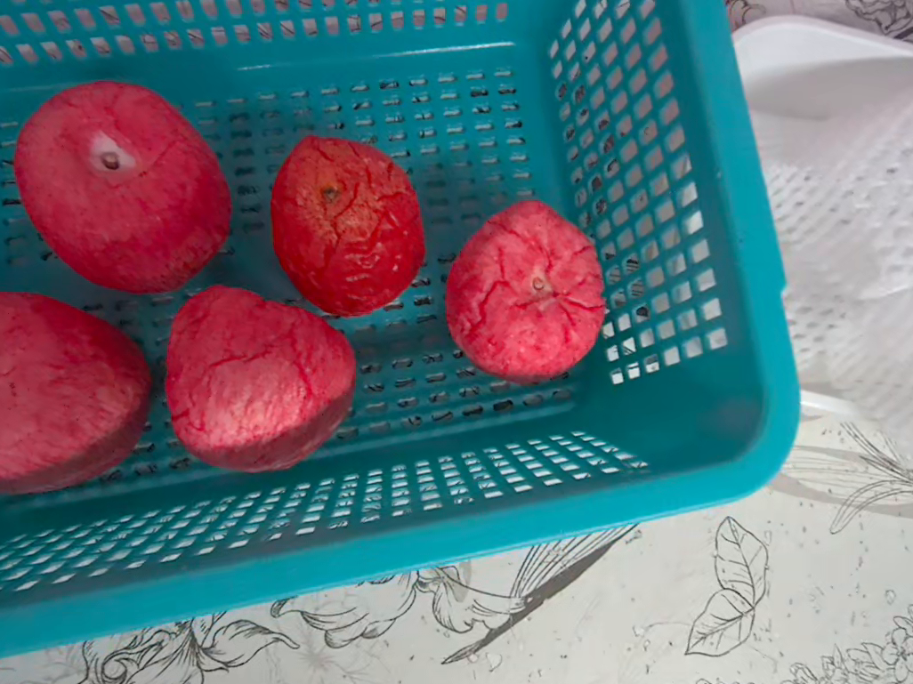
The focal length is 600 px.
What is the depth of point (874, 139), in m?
0.231
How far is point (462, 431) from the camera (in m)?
0.288
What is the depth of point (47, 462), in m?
0.215
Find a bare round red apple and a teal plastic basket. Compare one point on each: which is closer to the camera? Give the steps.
Bare round red apple: at (117, 170), depth ≈ 22.0 cm
Teal plastic basket: at (485, 25), depth ≈ 30.3 cm
Comparison: 22.0 < 30.3
Answer: bare round red apple
